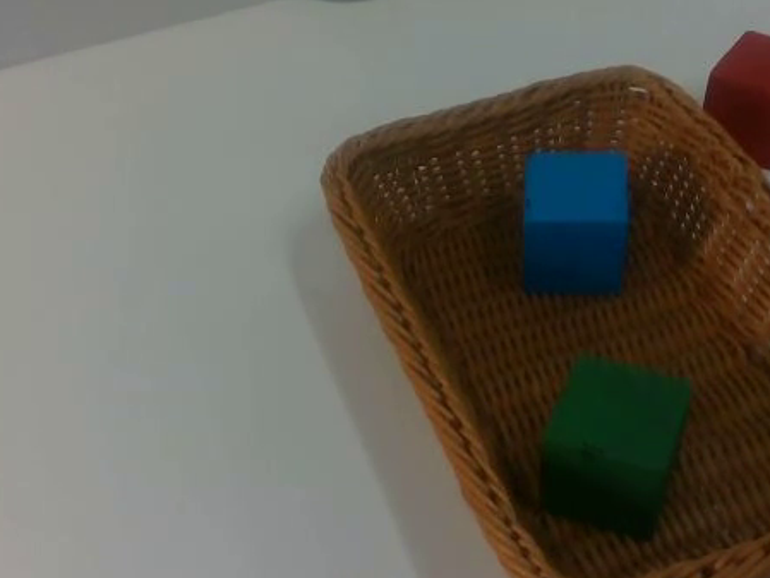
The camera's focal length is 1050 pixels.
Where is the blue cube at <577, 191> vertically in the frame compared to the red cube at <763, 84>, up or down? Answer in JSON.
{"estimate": "down"}

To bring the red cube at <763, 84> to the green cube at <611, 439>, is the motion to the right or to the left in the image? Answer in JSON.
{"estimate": "left"}

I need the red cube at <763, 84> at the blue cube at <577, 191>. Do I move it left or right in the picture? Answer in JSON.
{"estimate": "left"}

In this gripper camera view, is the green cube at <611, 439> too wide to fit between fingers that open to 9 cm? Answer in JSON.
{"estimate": false}

